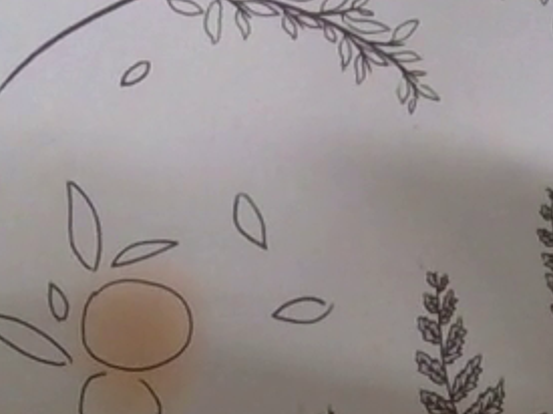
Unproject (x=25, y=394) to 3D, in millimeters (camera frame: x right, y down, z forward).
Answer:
(-29, 22, 89)

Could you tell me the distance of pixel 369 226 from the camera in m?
0.094

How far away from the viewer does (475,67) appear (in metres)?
0.098

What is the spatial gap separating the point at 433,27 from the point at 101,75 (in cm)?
4.1

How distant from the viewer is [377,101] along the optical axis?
0.096m

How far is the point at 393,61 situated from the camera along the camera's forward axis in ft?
0.318

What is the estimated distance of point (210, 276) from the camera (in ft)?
0.303

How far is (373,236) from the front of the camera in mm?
94

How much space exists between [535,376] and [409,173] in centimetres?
2.9

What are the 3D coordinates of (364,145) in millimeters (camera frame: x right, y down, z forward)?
(11, -7, 96)

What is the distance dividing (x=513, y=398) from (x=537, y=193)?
25 millimetres

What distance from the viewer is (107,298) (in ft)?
0.299

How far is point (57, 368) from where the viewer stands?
9.0 cm

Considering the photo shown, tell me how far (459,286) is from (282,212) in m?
0.023

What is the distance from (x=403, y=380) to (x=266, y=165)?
0.100 ft

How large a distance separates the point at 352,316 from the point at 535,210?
0.026 meters

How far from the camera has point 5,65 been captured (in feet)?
0.306

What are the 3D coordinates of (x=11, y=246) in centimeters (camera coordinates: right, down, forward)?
(-3.1, 0.5, 9.1)
